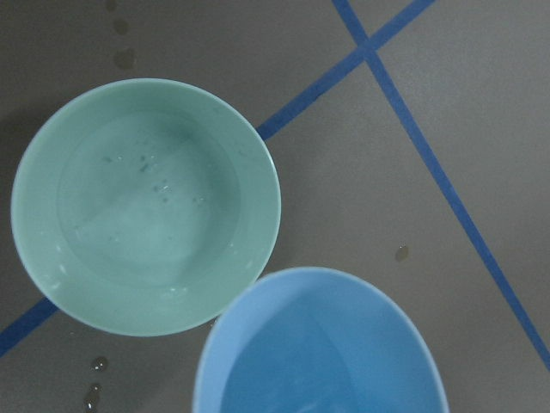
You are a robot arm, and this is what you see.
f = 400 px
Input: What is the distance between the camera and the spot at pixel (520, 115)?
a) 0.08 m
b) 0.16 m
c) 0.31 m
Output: c
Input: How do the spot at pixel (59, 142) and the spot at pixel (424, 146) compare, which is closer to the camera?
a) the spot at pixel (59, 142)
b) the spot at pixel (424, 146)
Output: a
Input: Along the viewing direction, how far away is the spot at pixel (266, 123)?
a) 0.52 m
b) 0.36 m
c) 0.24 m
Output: c
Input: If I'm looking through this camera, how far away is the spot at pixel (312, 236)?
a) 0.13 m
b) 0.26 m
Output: b
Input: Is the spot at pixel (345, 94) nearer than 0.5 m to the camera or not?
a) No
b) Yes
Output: b
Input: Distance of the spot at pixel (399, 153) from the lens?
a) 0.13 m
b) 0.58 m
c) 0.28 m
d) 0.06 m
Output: c
